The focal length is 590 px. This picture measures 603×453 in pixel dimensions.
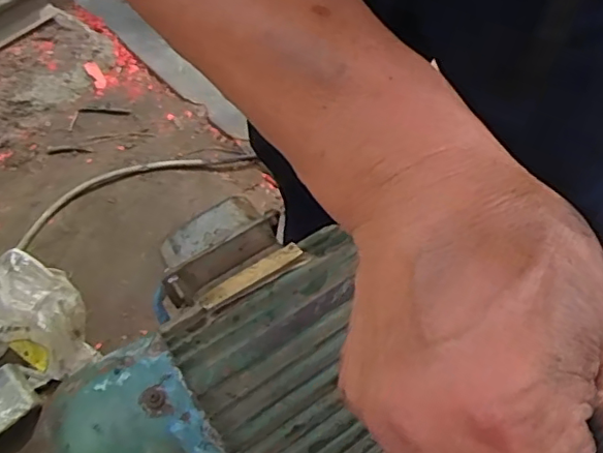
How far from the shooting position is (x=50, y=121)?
153.1cm

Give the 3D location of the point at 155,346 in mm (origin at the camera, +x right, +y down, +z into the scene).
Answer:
(-97, 80, 397)

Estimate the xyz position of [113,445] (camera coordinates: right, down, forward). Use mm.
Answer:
(-110, 128, 349)

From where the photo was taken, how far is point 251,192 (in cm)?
130.1

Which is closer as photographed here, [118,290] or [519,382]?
[519,382]

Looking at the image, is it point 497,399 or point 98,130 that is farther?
point 98,130

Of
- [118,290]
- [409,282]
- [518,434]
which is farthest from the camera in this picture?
[118,290]

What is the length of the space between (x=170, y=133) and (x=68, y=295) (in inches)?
20.32

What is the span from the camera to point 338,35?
0.621 ft

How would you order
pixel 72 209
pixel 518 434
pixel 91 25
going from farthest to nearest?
pixel 91 25 → pixel 72 209 → pixel 518 434

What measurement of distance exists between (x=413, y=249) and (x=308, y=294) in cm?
22.5

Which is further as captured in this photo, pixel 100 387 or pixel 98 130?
pixel 98 130

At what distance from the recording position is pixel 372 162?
0.190m

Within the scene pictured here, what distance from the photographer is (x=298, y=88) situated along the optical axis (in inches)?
7.72

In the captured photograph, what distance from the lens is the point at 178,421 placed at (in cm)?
35.1

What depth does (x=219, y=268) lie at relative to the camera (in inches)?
17.93

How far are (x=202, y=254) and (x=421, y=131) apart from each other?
0.294 m

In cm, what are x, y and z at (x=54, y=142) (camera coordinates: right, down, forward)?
(-62.6, -21.3, 151.4)

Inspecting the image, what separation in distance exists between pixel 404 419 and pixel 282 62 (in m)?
0.118

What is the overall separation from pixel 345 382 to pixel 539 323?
0.074 meters

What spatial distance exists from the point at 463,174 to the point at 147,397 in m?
0.258

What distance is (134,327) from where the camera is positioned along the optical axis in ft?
3.726

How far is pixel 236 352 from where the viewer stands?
379 mm
